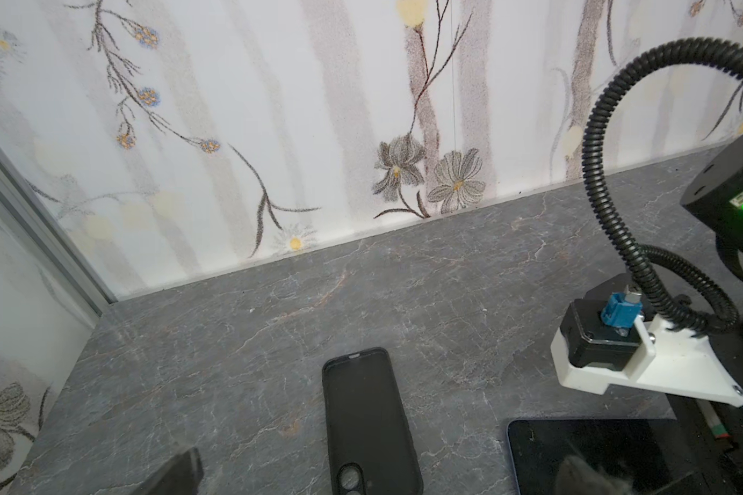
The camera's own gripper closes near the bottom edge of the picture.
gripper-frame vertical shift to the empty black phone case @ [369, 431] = down by 19 centimetres
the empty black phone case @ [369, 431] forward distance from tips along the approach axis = 17 centimetres
